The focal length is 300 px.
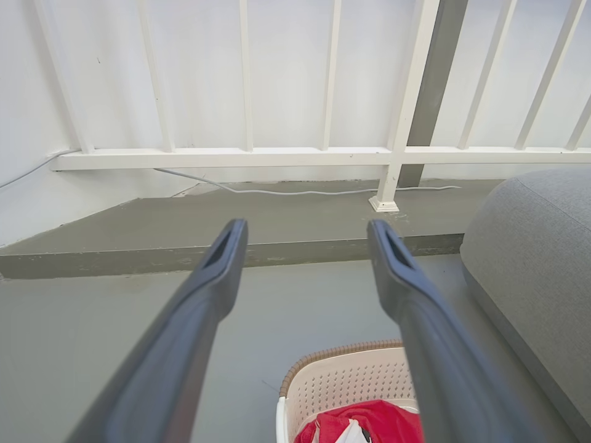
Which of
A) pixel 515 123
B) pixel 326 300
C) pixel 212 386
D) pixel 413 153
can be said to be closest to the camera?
pixel 212 386

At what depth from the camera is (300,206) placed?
891mm

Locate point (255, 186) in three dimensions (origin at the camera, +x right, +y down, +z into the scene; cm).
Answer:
(-13.3, -11.9, 99.9)

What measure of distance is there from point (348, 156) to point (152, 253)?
54.3cm

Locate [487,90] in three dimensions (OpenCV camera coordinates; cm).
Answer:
(48.3, -33.0, 72.8)

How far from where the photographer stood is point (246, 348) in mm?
600

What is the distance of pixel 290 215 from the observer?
2.794ft

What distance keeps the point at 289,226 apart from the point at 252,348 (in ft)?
1.059

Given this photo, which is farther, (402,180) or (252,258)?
(402,180)

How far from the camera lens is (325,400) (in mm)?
486

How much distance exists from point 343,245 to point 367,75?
53.3 cm

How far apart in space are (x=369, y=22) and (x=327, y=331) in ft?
2.713

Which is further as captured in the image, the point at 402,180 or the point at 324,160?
the point at 402,180

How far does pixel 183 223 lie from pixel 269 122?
0.415 meters

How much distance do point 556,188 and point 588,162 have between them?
61.4cm

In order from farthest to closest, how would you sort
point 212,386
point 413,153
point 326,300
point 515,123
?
point 515,123
point 413,153
point 326,300
point 212,386

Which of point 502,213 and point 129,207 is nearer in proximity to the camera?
point 502,213

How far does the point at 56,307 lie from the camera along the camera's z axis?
0.653m

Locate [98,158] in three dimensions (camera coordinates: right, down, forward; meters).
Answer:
(-0.463, -0.149, 0.694)

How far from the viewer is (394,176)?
835 millimetres

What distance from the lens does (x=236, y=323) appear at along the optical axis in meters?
0.643

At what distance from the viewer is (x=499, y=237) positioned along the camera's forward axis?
21.78 inches

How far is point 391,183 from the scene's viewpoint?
0.847m
